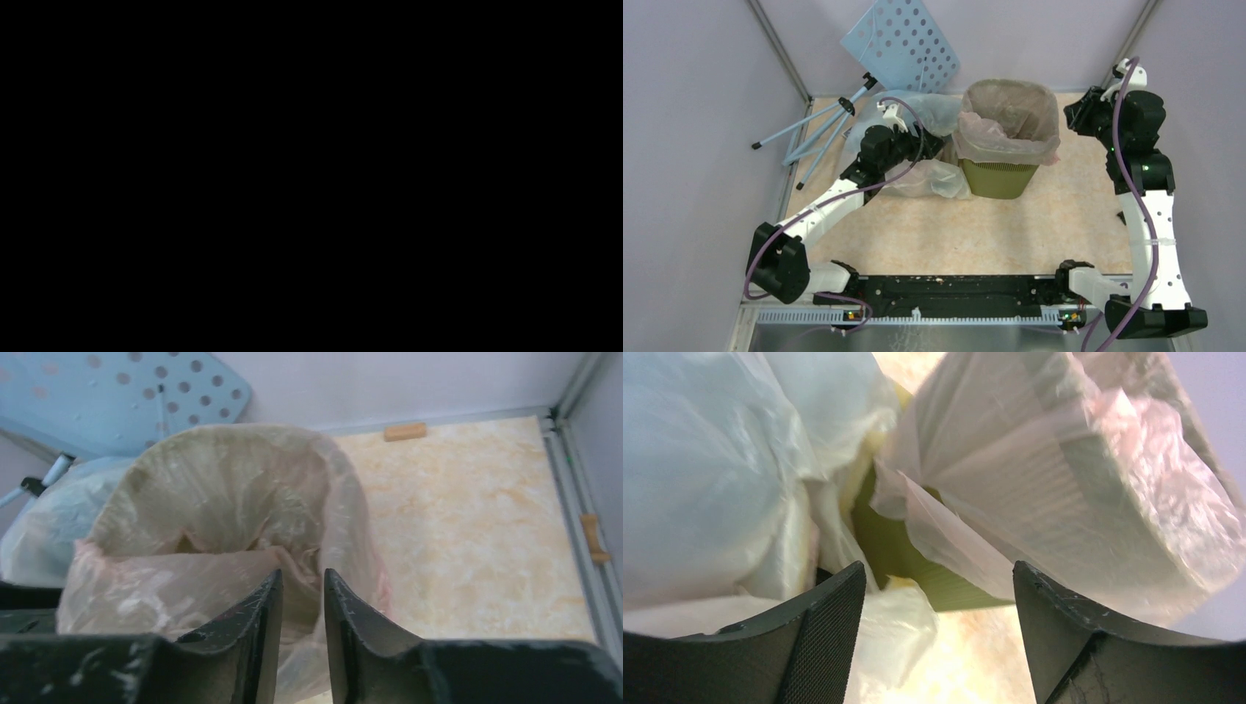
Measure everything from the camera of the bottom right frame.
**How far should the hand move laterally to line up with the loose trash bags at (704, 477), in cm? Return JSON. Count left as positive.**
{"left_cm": 10}

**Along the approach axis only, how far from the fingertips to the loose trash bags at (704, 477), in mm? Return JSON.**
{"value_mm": 24}

